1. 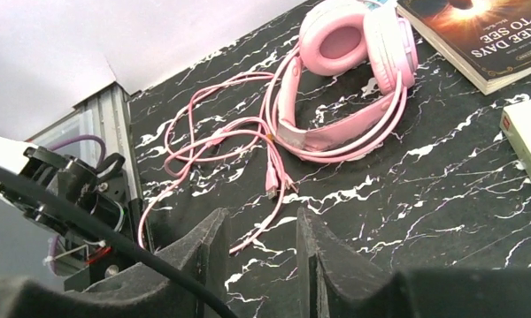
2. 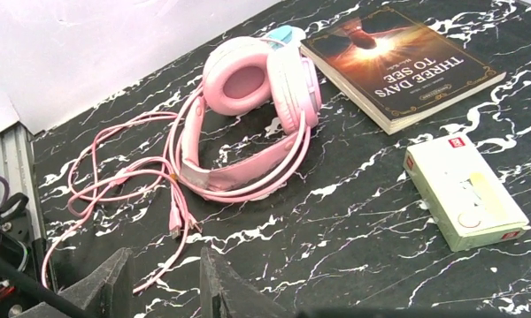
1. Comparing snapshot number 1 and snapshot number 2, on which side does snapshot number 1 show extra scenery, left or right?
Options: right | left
left
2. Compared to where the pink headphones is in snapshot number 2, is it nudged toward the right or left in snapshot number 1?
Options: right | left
right
